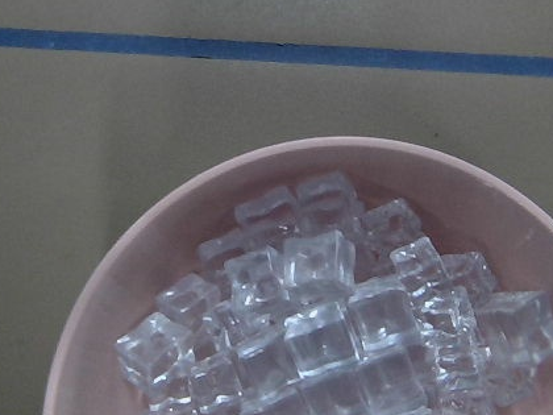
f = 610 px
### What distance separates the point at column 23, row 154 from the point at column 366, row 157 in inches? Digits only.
7.3

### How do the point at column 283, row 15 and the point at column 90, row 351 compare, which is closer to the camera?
point at column 90, row 351

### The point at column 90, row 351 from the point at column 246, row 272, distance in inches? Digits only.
2.6

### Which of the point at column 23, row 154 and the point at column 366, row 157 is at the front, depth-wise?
point at column 366, row 157

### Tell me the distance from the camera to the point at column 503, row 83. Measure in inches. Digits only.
12.3

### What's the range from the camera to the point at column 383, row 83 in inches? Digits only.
12.2

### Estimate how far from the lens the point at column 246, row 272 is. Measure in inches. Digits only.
9.6

